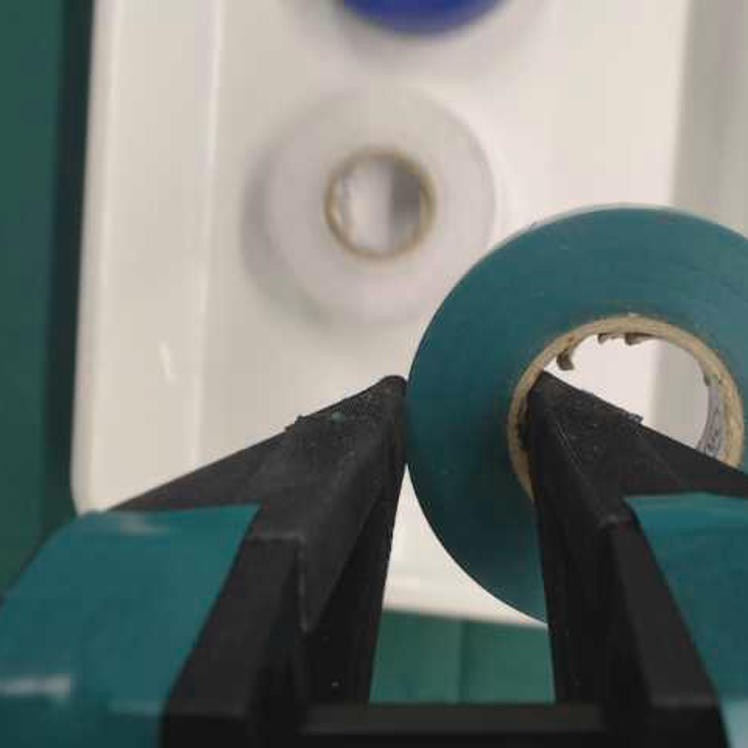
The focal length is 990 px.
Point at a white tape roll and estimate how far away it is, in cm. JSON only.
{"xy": [381, 203], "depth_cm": 32.4}
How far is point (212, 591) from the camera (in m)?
0.082
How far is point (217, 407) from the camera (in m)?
0.351
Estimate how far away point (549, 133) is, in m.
0.330
